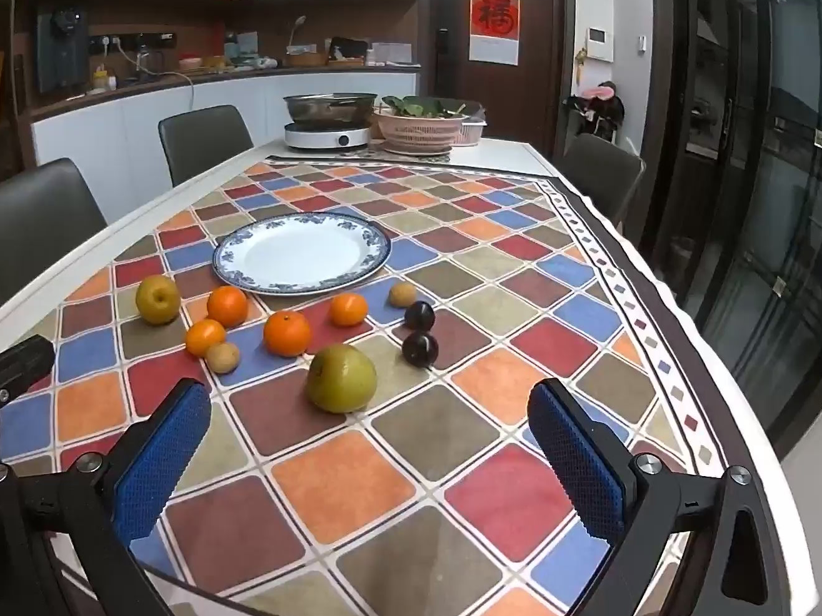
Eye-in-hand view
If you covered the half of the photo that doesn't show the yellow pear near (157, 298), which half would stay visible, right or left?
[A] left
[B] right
A
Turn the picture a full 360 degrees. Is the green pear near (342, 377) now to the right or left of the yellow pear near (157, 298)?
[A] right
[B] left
A
